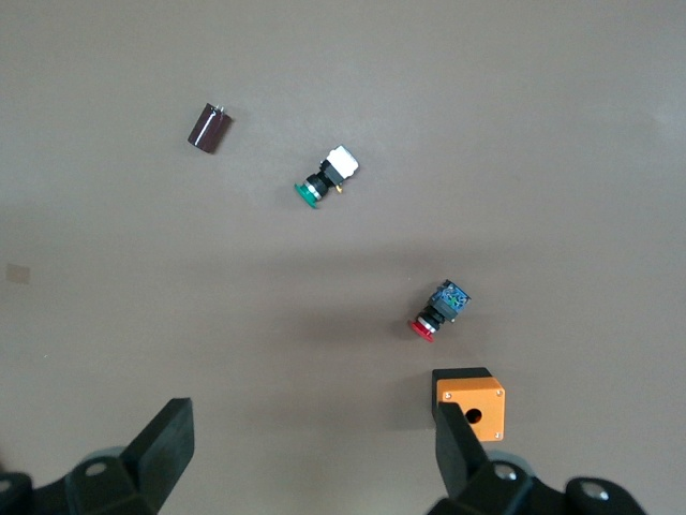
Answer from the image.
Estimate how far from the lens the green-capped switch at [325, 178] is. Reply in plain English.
The range from the camera to the green-capped switch at [325, 178] is 19.6 in.
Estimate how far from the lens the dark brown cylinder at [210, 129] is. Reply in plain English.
The range from the camera to the dark brown cylinder at [210, 129] is 19.2 in.
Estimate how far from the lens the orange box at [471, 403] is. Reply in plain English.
The range from the camera to the orange box at [471, 403] is 20.2 in.
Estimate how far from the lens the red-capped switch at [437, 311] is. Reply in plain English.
The range from the camera to the red-capped switch at [437, 311] is 21.1 in.
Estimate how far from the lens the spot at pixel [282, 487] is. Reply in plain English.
The range from the camera to the spot at pixel [282, 487] is 23.7 in.
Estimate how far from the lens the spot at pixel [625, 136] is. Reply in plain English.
The range from the camera to the spot at pixel [625, 136] is 20.4 in.
